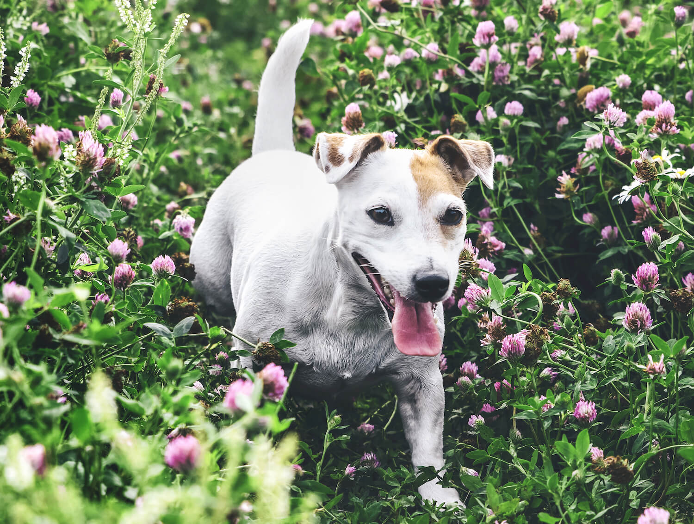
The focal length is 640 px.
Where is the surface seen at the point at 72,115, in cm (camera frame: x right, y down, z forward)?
(-173, -92, 403)

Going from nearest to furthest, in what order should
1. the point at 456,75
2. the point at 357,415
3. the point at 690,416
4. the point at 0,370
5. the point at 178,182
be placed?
the point at 0,370
the point at 690,416
the point at 357,415
the point at 456,75
the point at 178,182

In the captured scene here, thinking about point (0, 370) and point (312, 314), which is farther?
point (312, 314)

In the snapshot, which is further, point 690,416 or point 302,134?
point 302,134

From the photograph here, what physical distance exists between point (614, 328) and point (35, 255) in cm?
252

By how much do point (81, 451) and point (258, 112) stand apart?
8.16 feet

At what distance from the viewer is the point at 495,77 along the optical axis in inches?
138

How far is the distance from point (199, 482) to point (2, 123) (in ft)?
4.51

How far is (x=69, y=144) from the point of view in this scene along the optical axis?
2.92 m

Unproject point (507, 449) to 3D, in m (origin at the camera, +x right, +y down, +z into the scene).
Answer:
(0.57, 0.66, 2.26)

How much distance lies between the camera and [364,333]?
2.53m

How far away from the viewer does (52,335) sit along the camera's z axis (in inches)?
71.1

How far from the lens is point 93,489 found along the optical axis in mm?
1489

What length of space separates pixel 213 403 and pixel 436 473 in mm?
848

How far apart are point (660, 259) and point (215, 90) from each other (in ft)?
16.3

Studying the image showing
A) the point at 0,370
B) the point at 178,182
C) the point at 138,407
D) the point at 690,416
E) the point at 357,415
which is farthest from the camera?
the point at 178,182

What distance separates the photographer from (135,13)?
8.44 feet

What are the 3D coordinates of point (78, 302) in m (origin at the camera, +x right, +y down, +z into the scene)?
(-0.93, 0.14, 2.21)

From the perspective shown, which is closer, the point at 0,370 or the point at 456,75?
the point at 0,370

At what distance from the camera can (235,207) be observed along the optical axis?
333cm

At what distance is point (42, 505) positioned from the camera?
47.2 inches

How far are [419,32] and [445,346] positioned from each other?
195cm

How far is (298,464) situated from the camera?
8.35 ft
